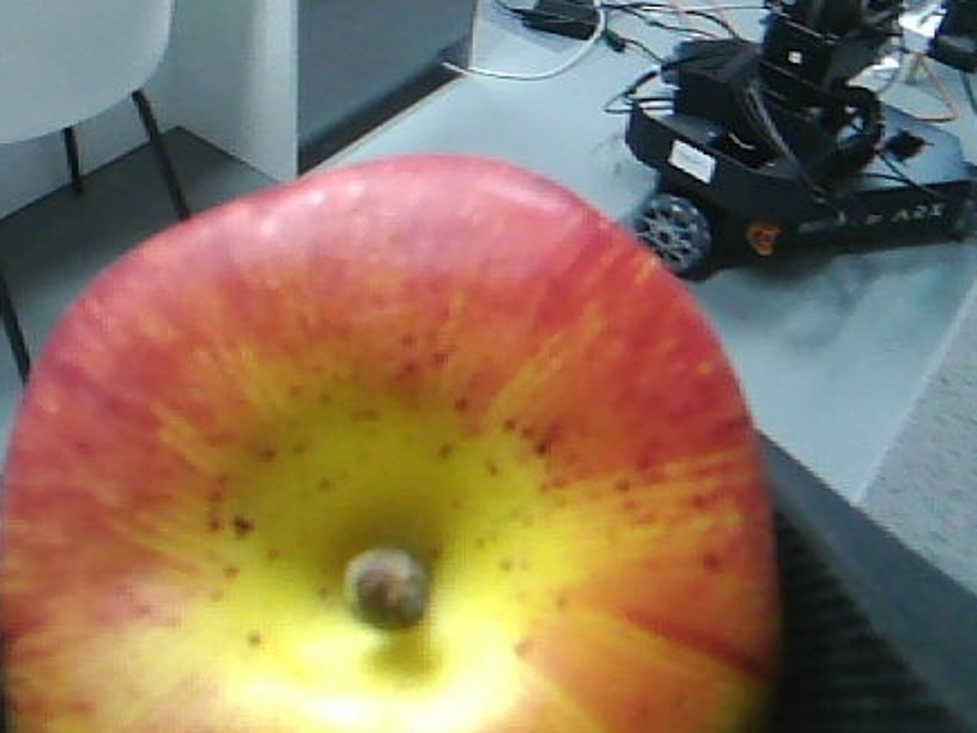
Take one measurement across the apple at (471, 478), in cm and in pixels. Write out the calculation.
Actual span ~ 6.0 cm
Edge pixels: (3, 478), (763, 478)
Span in pixels = 763 - 3 = 760 px
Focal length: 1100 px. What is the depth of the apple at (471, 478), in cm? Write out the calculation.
Distance = focal length * actual span / span in pixels = 1100 * 6.0 / 760 = 8.7 cm
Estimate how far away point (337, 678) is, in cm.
8.1
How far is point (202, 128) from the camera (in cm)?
228.4
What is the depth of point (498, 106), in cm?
245.7
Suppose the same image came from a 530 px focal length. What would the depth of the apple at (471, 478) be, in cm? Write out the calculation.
Distance = focal length * actual span / span in pixels = 530 * 6.0 / 760 = 4.2 cm
